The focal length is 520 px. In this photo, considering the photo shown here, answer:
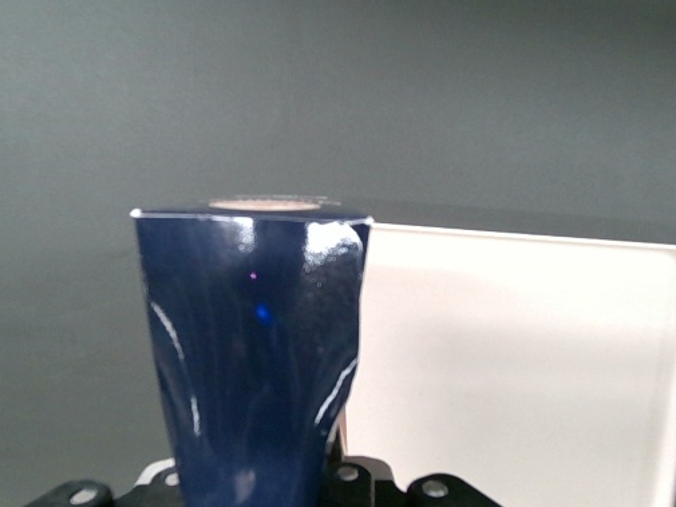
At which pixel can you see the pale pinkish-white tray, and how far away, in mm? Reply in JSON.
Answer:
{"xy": [518, 373], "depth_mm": 449}

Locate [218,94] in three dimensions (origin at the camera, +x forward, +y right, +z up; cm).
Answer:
(39.8, -9.3, 12.3)

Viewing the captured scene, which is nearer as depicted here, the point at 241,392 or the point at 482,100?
the point at 241,392

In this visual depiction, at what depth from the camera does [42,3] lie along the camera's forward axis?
1.228ft

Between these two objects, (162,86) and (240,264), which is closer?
(240,264)

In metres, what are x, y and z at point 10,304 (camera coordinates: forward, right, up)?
(0.392, -0.258, -0.040)

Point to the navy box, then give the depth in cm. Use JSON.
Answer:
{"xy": [250, 387], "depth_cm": 9.8}

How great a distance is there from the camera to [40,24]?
1.233 feet

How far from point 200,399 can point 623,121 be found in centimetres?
45.2

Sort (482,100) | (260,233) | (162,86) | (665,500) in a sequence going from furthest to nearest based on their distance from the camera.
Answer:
(665,500) > (482,100) > (162,86) > (260,233)

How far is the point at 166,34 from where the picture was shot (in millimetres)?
388

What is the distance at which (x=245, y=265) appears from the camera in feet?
0.313

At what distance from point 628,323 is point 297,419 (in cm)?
44.0

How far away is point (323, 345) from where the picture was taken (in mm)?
102

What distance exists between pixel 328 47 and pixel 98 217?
8.79 inches

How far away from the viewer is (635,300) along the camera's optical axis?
0.457m

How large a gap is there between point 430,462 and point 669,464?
217 millimetres

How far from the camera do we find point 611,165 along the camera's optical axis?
17.47 inches

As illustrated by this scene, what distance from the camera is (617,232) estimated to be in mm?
450
